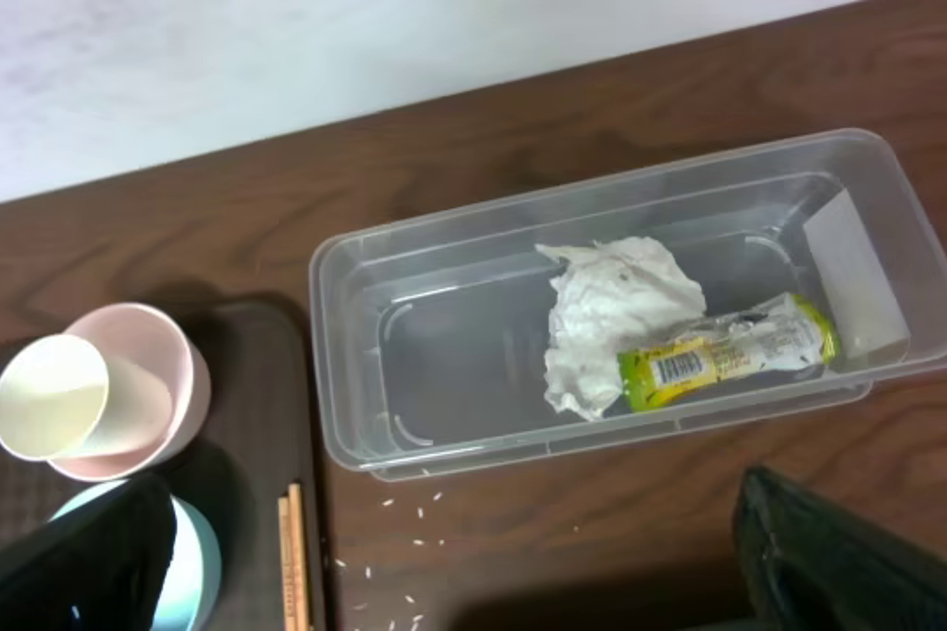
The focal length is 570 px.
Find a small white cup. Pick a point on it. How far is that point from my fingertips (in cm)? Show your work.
Where the fingertips would meet: pixel (441, 522), depth ≈ 9.5 cm
Small white cup: pixel (79, 404), depth ≈ 34.0 cm
Ahead = object depth - fingertip depth = 34.0 - 9.5 = 24.5 cm
Right of the fingertips ≈ -21.8 cm
Down from the fingertips ≈ 2.0 cm
Distance = √(ahead² + right² + down²) = √(24.5² + (-21.8)² + 2.0²) = 32.9 cm
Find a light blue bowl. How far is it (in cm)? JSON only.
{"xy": [192, 584], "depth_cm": 37.3}
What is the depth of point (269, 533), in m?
0.382
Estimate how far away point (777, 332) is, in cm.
34.6
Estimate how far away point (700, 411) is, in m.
0.311
